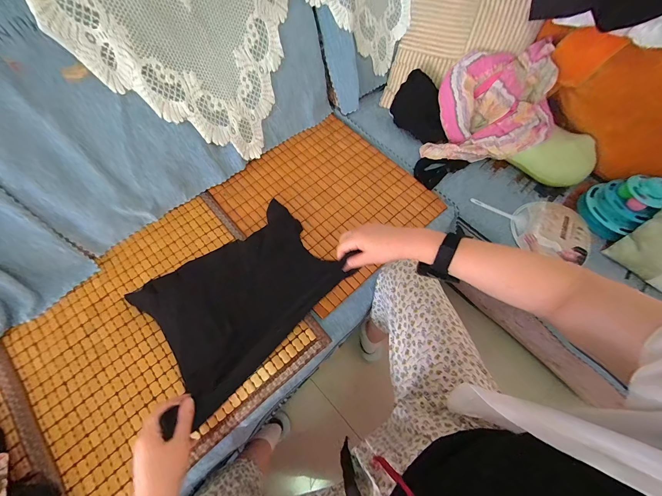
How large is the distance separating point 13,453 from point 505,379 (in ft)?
4.458

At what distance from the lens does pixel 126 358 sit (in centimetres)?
58.3

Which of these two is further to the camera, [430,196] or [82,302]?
[430,196]

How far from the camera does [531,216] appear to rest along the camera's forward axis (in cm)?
82.6

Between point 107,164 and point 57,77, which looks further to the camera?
point 107,164

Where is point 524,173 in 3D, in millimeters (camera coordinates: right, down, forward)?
(621, -239, 906)

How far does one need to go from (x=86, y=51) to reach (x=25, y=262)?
43.6cm

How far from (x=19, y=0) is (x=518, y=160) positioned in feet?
3.816

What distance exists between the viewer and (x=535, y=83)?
81.2 centimetres

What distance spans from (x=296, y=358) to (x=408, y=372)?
0.768 ft

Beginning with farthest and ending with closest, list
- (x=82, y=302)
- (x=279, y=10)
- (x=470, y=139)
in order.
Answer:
(x=470, y=139), (x=279, y=10), (x=82, y=302)

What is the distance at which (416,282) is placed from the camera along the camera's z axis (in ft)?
1.970

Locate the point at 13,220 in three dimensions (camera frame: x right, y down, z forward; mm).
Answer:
(-607, -53, 538)

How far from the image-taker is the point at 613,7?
62.7 centimetres

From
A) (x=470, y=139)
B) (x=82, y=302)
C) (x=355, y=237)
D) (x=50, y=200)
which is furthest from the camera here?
(x=470, y=139)

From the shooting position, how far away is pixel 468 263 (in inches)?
15.68

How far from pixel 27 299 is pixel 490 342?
1369 mm

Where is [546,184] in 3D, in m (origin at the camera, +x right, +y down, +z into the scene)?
(0.676, -0.199, 0.885)

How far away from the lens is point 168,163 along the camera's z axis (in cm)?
67.7

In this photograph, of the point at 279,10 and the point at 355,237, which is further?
the point at 279,10

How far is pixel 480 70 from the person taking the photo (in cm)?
81.7

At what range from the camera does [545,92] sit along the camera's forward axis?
0.819 m

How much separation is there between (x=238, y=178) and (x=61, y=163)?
37.7cm
